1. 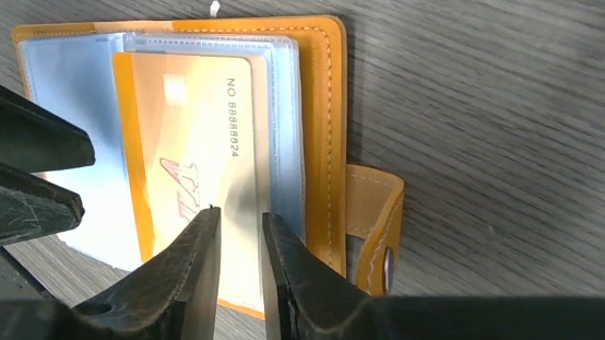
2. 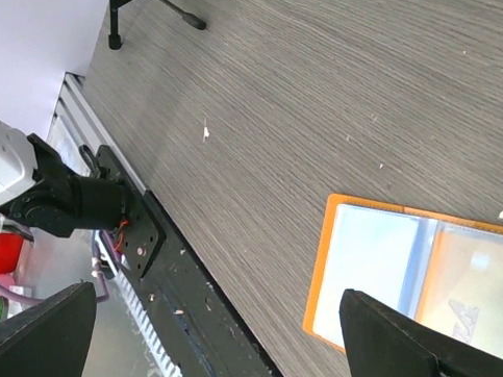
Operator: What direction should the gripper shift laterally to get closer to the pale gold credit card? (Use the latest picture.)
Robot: right
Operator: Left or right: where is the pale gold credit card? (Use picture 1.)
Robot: left
